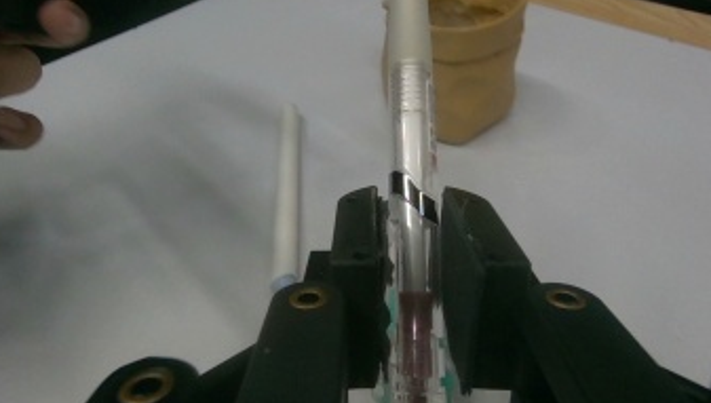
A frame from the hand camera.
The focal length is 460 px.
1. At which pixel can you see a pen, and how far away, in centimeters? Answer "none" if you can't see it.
column 408, row 110, 9.3 centimetres
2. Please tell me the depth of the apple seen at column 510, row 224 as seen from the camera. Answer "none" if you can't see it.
none
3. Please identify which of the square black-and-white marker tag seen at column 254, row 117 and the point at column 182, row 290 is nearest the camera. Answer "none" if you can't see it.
none
